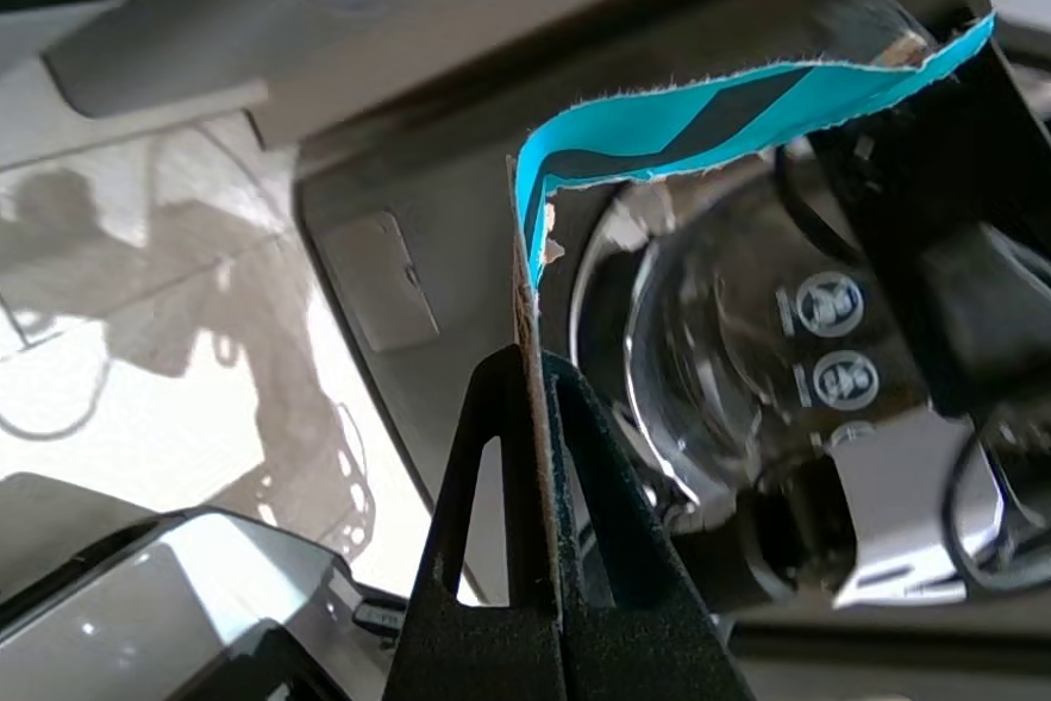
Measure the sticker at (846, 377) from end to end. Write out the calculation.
Real span ≈ 5.2 cm
Endpoints: (846, 351), (846, 411)
Span in the image = 411 − 351 = 60 px
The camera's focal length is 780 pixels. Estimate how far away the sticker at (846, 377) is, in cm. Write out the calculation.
Depth = focal length × real span ÷ span in the image = 780 × 5.2 ÷ 60 = 67.6 cm
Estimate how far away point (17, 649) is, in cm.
43.7
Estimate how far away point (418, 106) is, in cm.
80.7
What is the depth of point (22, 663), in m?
0.438
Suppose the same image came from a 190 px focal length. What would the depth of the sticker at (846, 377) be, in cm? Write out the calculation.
Depth = focal length × real span ÷ span in the image = 190 × 5.2 ÷ 60 = 16.5 cm
